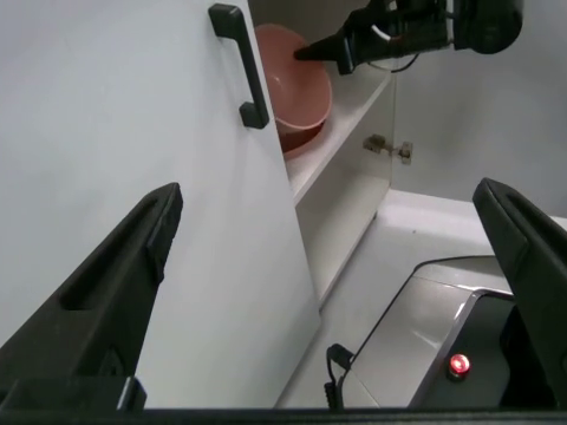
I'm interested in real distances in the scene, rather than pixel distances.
Find the distance between point 523,259 and point 240,383.
In the real scene, point 523,259 and point 240,383 are separated by 414 mm, point to point.
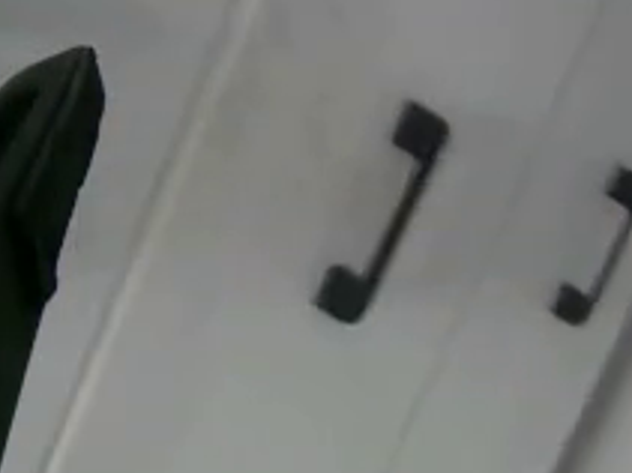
Find the distance between point 357,243 and point 405,441.
In the real scene, point 357,243 and point 405,441 are separated by 138 mm, point to point.
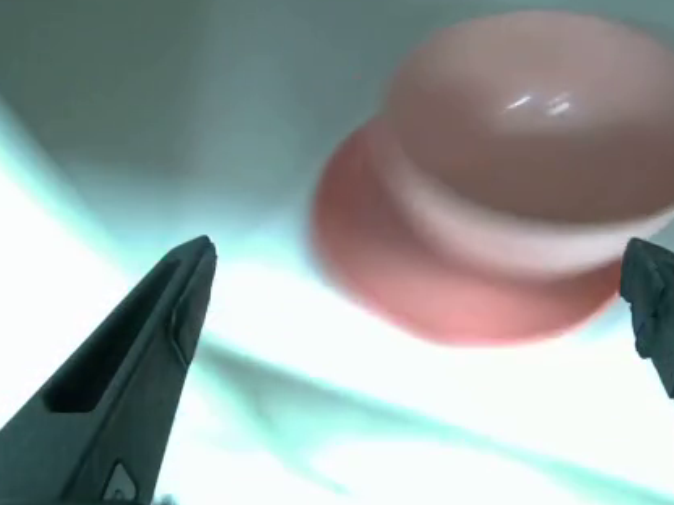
Find the distance between point 154,93 and point 349,368.
In the real scene, point 154,93 and point 349,368 are separated by 225 mm, point to point.
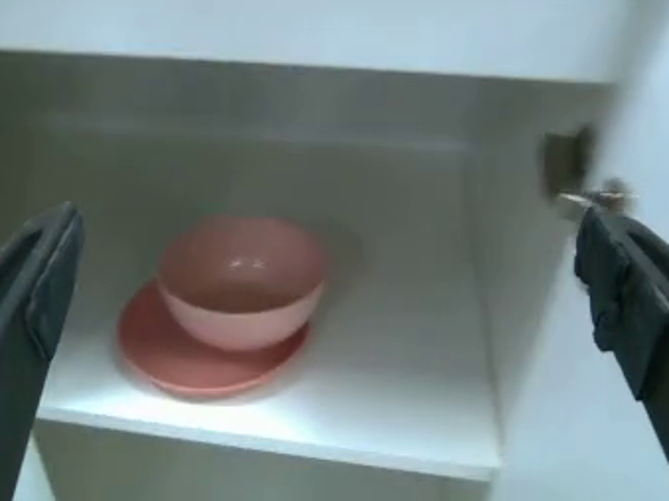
Find the distance between point 324,490 and point 600,423.
In the real scene, point 324,490 and point 600,423 are separated by 475 mm, point to point.
